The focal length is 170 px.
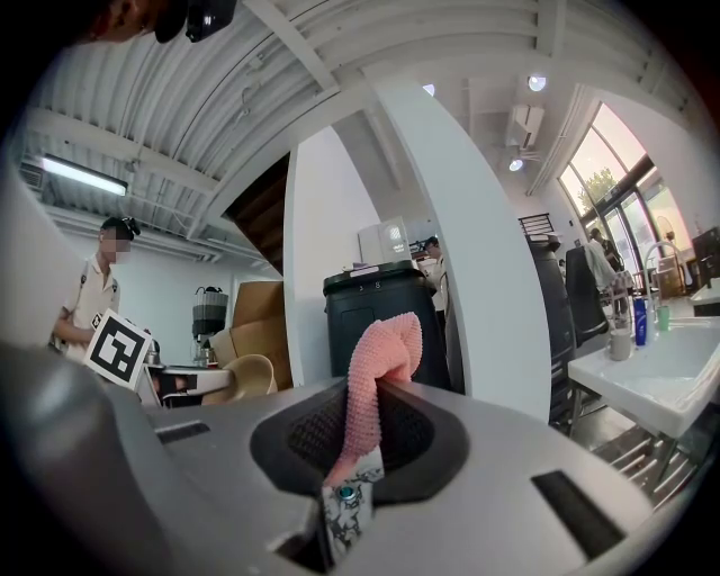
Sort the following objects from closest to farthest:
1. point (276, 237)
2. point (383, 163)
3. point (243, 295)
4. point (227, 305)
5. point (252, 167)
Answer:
point (243, 295)
point (252, 167)
point (227, 305)
point (276, 237)
point (383, 163)

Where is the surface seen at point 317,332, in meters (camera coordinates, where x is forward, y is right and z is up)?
(1.023, -0.279, -0.239)

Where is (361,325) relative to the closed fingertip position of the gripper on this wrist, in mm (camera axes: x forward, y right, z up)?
(652, 2, -90)

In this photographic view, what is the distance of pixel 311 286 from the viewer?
3.459ft

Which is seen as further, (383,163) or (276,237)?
(383,163)

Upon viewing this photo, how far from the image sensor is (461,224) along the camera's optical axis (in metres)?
0.388

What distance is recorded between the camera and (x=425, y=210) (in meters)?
5.584

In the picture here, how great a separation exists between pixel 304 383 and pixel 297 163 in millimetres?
1572

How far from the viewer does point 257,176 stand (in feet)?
4.507

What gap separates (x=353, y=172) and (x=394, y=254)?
178.8 cm

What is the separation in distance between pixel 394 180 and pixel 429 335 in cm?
552.8

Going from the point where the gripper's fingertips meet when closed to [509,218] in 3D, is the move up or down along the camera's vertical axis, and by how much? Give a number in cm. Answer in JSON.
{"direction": "up", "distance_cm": 24.6}

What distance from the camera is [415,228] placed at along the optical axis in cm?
600.2

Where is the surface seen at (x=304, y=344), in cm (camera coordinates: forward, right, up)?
(90.3, -32.7, -28.4)

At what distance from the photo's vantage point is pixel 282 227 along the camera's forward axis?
210.4 cm

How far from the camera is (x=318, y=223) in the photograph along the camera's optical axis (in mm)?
1269

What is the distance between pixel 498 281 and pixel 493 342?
0.472 feet

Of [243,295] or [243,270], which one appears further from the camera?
[243,270]

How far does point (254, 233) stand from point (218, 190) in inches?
33.28

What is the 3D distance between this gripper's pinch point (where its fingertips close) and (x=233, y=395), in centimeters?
23.2

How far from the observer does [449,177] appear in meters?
0.408

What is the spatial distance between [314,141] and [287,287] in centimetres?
168.2

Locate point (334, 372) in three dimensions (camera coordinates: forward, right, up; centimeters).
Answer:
(81.6, -14.3, -40.2)

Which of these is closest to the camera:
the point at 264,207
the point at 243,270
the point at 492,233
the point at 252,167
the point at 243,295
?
the point at 492,233

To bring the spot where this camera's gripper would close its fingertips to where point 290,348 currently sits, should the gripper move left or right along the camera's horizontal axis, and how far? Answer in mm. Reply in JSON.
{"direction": "left", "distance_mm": 398}

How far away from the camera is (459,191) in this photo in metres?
0.394

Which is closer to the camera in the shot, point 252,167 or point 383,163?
point 252,167
